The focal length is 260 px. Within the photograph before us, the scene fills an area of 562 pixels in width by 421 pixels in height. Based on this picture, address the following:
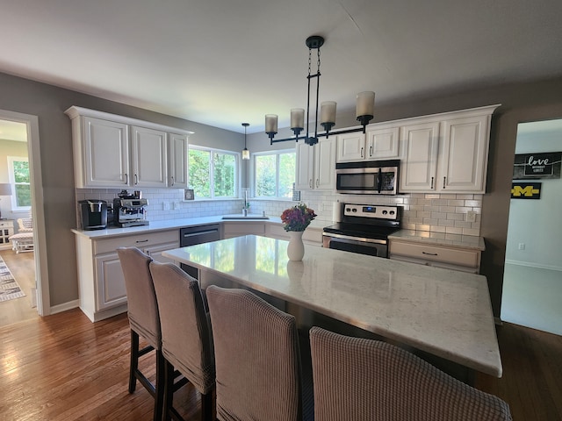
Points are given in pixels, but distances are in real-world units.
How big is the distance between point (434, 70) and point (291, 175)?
8.49ft

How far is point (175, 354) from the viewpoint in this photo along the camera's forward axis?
1.35 m

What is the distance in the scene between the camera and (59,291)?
2.82 metres

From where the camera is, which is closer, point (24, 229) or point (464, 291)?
point (464, 291)

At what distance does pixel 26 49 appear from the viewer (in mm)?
1959

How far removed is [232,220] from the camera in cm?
385

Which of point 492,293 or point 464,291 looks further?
point 492,293

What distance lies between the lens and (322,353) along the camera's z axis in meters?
0.75

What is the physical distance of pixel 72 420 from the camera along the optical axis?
5.09 ft

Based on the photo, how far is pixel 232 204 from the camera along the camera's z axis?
190 inches

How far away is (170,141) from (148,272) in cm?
247

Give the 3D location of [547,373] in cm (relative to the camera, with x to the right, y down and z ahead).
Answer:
(208, 127, 202)

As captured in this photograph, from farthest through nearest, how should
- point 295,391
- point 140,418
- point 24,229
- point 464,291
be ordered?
1. point 24,229
2. point 140,418
3. point 464,291
4. point 295,391

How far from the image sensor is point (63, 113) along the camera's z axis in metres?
2.73

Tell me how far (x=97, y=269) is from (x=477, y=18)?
363cm

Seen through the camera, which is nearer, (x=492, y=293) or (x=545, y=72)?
(x=545, y=72)

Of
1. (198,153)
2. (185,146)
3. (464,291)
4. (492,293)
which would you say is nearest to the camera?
(464,291)

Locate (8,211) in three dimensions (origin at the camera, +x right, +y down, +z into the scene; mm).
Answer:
(-6251, 30, 5922)

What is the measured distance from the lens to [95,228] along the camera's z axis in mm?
2809

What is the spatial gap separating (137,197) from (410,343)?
3333 millimetres

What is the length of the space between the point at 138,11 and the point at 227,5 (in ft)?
1.81

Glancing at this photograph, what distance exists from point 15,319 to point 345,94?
165 inches

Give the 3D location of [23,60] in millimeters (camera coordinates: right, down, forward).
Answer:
(-2118, -1238, 2123)
